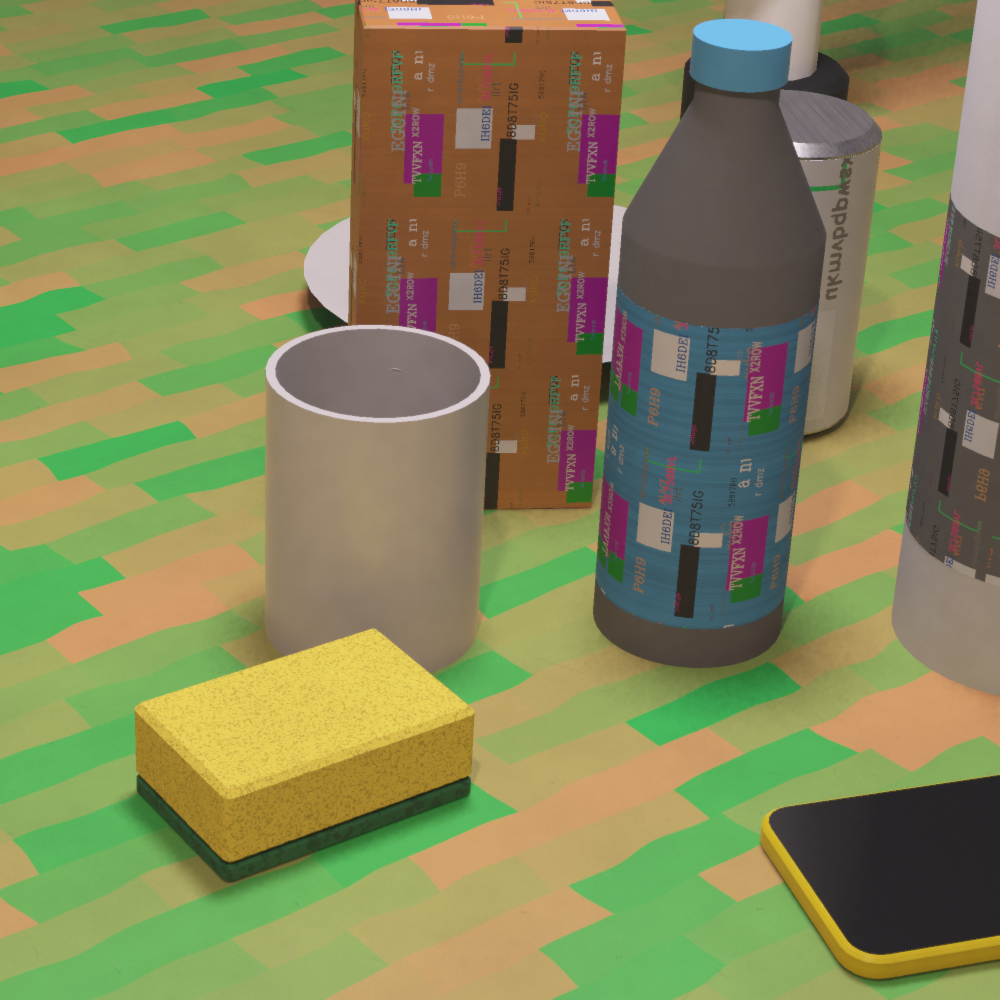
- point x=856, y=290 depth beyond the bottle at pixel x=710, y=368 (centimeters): 18
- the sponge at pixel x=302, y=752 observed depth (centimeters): 73
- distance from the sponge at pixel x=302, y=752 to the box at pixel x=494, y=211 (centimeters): 23
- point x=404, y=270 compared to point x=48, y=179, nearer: point x=404, y=270
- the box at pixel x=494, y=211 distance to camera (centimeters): 87
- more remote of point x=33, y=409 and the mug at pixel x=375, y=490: point x=33, y=409
